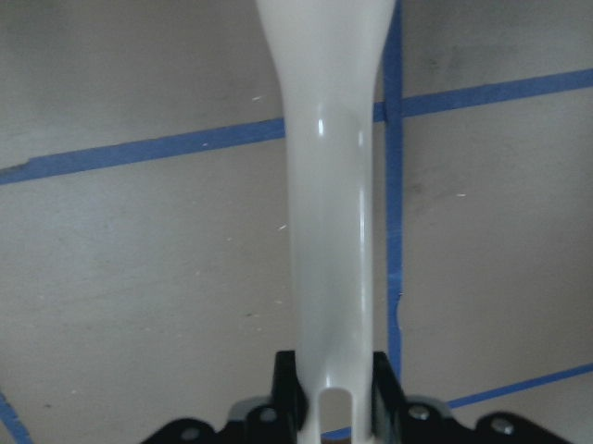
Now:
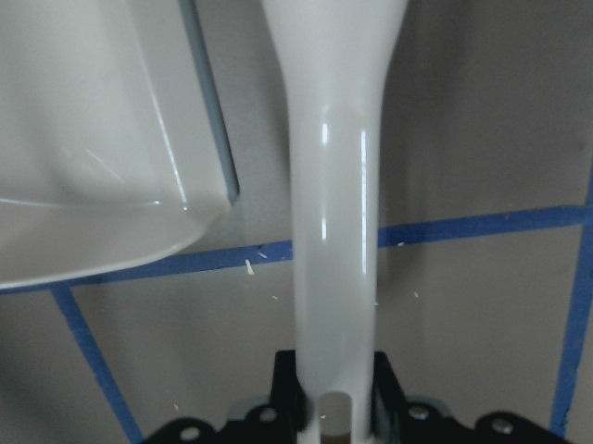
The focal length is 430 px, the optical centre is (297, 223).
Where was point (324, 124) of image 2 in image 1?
moved
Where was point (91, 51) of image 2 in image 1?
out of view
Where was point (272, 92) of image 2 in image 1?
out of view
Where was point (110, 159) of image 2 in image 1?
out of view
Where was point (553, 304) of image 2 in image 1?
out of view
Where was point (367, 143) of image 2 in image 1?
moved
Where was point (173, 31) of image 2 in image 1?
out of view
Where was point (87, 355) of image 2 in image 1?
out of view
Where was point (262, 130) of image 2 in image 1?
out of view
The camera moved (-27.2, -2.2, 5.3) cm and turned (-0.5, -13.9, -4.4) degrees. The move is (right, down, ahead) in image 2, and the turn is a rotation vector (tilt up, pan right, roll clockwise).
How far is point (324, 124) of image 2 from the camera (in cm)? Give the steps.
Same point in image 1: it moved, so can't triangulate
Estimated depth ≈ 11.1 cm
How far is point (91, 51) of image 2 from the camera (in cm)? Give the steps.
Same point in image 1: out of view, so can't triangulate
Estimated depth ≈ 15.6 cm
